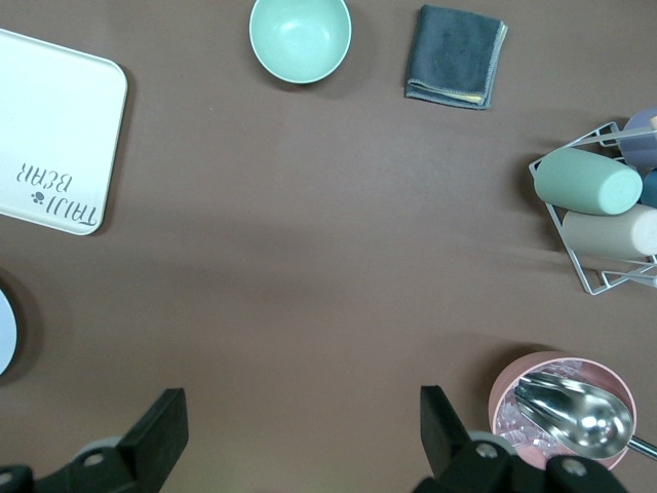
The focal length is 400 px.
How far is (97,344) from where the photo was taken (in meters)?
0.65

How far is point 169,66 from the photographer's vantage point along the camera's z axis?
58.1 centimetres

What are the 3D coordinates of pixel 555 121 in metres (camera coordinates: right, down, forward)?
(0.330, -0.186, 0.578)

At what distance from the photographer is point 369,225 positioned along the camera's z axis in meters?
0.61

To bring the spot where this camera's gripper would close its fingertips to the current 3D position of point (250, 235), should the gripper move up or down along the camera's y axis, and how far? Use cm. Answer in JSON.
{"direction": "up", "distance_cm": 7.9}

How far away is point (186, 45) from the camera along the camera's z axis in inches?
22.69

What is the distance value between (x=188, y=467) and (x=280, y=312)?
12.74 inches

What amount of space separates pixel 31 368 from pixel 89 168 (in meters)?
0.35

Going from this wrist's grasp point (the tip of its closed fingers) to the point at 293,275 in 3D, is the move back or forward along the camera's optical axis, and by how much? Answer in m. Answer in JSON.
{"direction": "forward", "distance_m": 0.459}

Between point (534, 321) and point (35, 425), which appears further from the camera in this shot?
point (35, 425)

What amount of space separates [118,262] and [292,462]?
438mm

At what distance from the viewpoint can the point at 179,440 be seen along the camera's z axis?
0.464ft

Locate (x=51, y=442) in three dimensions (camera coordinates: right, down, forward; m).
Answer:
(-0.479, 0.333, 0.675)

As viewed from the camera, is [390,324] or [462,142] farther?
[390,324]

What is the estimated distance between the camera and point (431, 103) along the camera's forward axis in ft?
1.90

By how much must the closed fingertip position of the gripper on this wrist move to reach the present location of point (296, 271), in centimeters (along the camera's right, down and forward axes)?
(-4.4, -2.3, 45.8)

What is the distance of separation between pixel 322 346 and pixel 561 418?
0.36m

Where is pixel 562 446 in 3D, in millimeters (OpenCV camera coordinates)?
(348, 299, 594)

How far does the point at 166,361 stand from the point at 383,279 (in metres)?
0.38

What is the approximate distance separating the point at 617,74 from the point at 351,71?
15.05 inches

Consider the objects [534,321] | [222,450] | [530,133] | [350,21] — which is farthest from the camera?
[222,450]

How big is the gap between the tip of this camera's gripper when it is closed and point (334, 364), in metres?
0.50

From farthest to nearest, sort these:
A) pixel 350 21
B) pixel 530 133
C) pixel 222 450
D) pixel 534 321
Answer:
pixel 222 450 > pixel 534 321 > pixel 530 133 > pixel 350 21

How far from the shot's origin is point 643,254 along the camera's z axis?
452 mm

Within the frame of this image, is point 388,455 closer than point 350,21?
No

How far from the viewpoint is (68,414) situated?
66.7 centimetres

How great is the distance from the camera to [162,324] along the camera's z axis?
0.64 m
